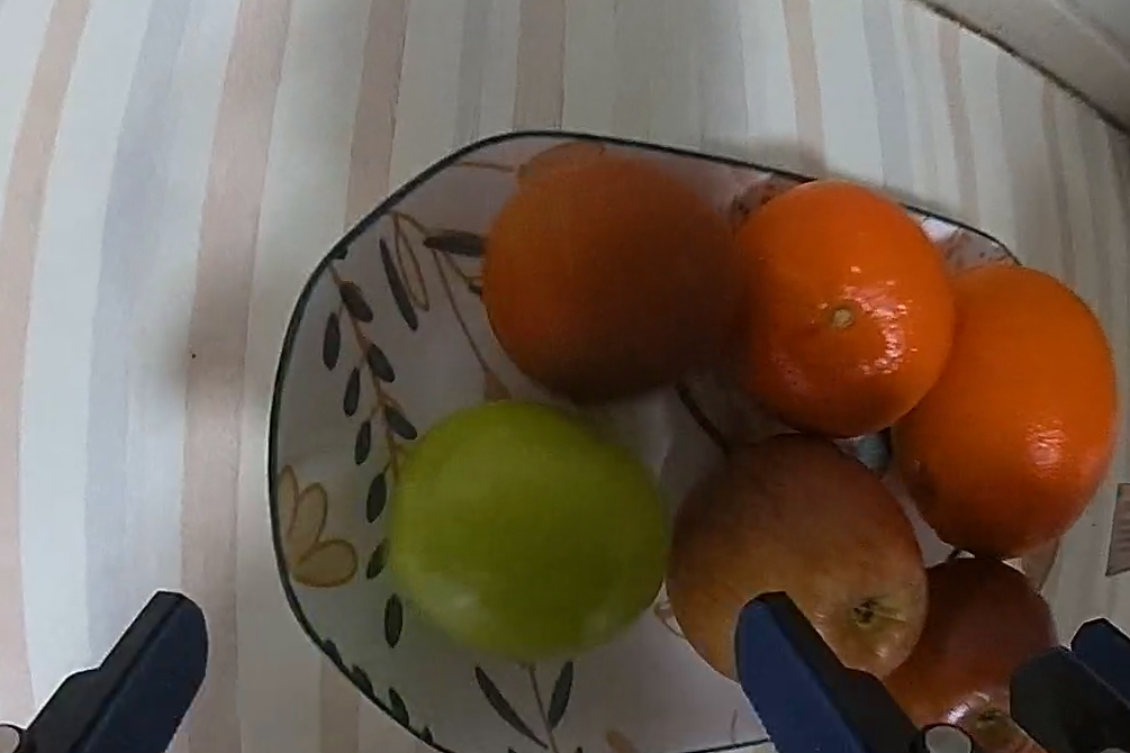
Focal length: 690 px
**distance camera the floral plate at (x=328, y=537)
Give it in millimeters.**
Approximately 152 millimeters

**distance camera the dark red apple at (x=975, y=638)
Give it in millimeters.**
Approximately 126 millimeters

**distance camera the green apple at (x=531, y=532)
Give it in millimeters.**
Approximately 121 millimeters

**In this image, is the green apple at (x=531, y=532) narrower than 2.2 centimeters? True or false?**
False

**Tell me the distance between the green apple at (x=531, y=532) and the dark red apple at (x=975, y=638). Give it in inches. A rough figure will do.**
Approximately 5 inches

